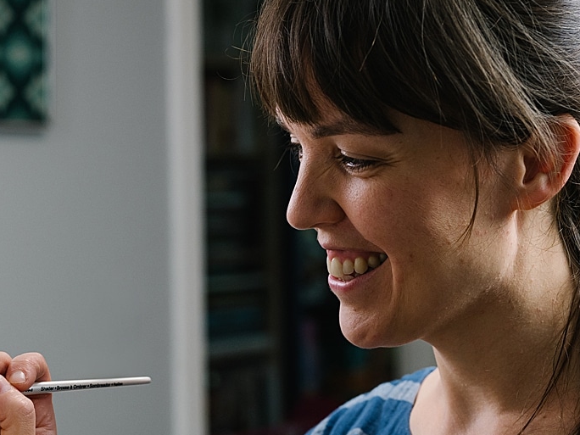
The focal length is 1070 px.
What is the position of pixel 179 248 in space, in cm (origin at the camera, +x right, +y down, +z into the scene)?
(-24, 7, 235)

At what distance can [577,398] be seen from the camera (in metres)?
0.93

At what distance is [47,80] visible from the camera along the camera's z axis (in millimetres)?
2131

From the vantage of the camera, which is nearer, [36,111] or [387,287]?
[387,287]

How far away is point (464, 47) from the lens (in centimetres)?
81

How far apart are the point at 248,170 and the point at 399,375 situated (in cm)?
92

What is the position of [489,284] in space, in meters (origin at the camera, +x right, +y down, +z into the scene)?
(0.17, 0.06, 0.89)

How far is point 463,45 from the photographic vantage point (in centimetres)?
81

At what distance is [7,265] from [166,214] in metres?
0.40

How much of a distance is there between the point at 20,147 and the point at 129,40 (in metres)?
0.34

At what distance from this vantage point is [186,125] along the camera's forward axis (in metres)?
2.34

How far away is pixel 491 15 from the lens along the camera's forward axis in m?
0.84

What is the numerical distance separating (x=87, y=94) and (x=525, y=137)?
4.92ft

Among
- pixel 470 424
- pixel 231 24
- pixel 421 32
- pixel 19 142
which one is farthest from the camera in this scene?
pixel 231 24

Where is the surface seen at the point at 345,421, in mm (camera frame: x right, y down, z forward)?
(58, 212, 1098)

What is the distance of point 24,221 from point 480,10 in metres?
1.45

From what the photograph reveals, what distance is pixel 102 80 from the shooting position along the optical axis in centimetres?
224

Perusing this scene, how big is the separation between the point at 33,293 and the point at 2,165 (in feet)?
0.86

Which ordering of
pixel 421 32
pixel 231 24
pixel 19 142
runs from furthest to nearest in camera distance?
1. pixel 231 24
2. pixel 19 142
3. pixel 421 32

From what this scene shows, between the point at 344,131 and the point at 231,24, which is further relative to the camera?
the point at 231,24

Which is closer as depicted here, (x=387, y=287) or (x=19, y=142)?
(x=387, y=287)

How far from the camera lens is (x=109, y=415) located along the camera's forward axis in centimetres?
224

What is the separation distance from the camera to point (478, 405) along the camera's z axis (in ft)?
3.18
